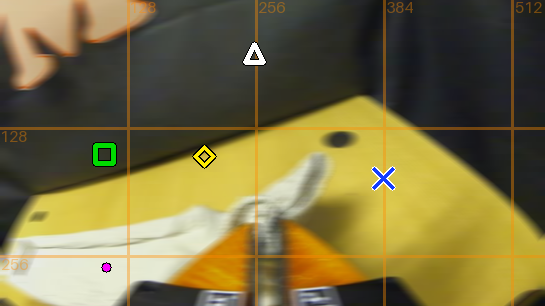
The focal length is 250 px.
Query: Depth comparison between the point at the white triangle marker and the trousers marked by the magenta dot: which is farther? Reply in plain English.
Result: The point at the white triangle marker, it's more distant.
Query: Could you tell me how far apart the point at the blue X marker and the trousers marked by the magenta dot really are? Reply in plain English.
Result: About 46.7 cm, straight-line.
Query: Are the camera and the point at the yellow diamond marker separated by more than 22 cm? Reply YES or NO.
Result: YES
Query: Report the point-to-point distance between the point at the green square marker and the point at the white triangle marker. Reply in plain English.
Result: My estimate is 43.7 cm.
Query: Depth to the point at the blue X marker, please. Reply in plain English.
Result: It's 33.8 cm away.
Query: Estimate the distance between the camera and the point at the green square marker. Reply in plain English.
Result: The point at the green square marker sits about 47.4 cm away.
